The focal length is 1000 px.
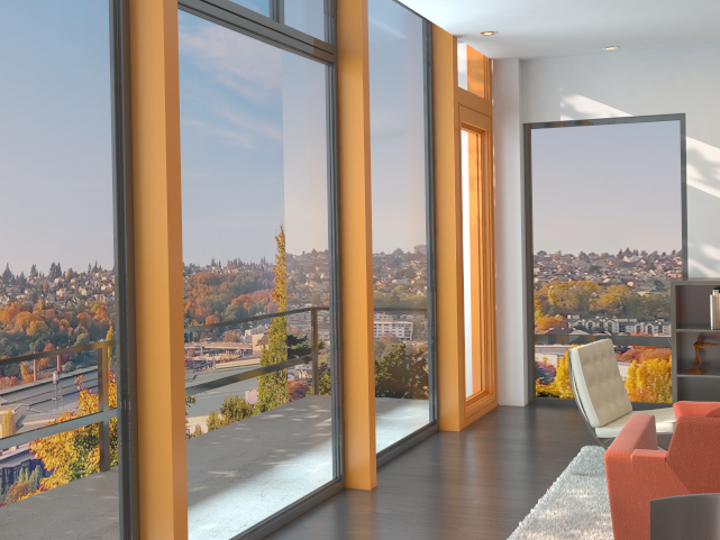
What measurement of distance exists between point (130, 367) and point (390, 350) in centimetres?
320

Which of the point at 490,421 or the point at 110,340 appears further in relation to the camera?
the point at 490,421

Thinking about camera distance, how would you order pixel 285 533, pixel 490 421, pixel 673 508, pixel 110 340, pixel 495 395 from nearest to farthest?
pixel 673 508, pixel 110 340, pixel 285 533, pixel 490 421, pixel 495 395

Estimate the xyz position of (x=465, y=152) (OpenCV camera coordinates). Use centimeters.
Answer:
(91, -102, 859)

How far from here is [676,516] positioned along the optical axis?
87.1 inches

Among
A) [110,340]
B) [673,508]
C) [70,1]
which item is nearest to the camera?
[673,508]

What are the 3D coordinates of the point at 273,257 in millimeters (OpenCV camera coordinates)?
(-468, -67, 5370)

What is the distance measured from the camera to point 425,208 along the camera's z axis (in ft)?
25.7

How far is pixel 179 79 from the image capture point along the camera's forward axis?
14.7ft

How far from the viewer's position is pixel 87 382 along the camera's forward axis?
152 inches

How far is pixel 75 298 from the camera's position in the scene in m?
3.80

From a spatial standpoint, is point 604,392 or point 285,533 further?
point 604,392

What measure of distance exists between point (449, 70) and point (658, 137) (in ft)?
7.03

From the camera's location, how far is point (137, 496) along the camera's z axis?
13.6ft

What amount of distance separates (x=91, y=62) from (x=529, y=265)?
5982 mm

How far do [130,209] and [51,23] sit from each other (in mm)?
818

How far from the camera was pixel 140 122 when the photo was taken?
13.4 feet

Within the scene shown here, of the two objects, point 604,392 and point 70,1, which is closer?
point 70,1

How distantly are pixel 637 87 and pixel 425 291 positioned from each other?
2.77 m

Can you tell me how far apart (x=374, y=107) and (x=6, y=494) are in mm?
4082

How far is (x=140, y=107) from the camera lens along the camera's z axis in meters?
4.07

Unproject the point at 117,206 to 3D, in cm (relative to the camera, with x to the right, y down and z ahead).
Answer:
(-99, -26, 404)

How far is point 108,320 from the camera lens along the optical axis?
3993 millimetres
